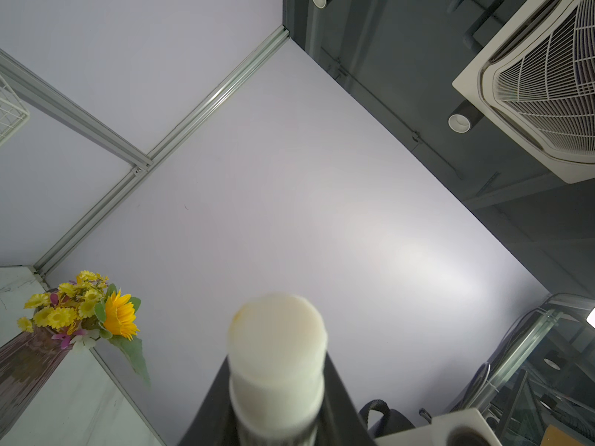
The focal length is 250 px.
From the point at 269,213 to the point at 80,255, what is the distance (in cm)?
55.4

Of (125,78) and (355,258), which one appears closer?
(125,78)

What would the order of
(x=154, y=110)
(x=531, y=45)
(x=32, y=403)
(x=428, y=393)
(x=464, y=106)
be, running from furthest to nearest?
(x=464, y=106), (x=531, y=45), (x=428, y=393), (x=154, y=110), (x=32, y=403)

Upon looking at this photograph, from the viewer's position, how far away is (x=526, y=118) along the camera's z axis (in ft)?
5.198

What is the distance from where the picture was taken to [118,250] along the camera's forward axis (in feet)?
2.227

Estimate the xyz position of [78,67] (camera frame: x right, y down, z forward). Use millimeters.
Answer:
(-381, -254, 402)

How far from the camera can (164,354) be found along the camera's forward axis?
2.140 ft

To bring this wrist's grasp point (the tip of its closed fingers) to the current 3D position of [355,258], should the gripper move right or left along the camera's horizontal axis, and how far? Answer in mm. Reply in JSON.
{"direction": "right", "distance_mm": 164}

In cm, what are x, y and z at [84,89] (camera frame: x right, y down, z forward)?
(-40.0, -23.5, 43.5)

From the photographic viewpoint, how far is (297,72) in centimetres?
76.2

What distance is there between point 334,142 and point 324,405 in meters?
0.731

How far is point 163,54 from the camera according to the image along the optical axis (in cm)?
51.7

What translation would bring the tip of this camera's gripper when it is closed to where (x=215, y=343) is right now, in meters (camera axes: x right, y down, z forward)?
(-0.214, 0.254, 0.566)

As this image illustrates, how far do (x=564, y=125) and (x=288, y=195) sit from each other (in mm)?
1709

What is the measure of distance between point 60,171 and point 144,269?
0.296 m

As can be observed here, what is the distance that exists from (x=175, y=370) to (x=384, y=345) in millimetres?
558

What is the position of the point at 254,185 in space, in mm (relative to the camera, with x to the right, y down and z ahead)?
(-128, -101, 716)

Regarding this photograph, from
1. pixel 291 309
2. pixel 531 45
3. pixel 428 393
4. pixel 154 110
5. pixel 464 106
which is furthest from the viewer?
pixel 464 106

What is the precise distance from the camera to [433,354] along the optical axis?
0.685 metres

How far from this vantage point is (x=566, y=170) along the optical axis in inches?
63.72

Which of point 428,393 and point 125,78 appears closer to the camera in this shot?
point 125,78

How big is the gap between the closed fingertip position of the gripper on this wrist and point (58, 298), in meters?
0.391

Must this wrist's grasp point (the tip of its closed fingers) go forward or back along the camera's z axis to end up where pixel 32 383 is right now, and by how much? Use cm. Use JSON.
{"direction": "forward", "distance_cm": 23.2}

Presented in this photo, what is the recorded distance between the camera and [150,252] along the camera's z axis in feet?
2.236

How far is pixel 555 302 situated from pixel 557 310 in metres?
0.019

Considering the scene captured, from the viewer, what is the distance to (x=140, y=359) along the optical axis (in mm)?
365

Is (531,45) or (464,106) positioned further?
(464,106)
